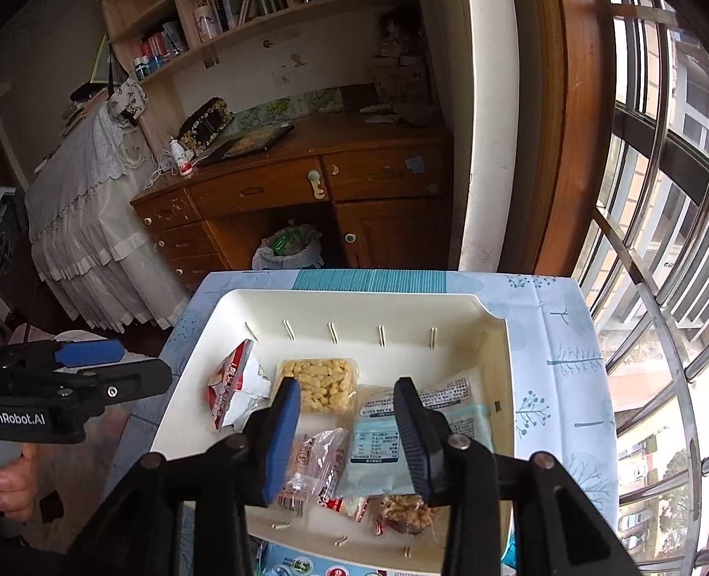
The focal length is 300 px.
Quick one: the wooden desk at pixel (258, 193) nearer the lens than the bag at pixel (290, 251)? Yes
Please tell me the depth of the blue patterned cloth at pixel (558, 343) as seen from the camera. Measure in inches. 11.9 in
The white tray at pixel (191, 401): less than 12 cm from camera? No
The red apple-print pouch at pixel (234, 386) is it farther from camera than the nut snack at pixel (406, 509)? Yes
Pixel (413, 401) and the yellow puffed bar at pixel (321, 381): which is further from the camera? The yellow puffed bar at pixel (321, 381)
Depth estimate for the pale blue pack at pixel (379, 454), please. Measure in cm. 22.3 cm
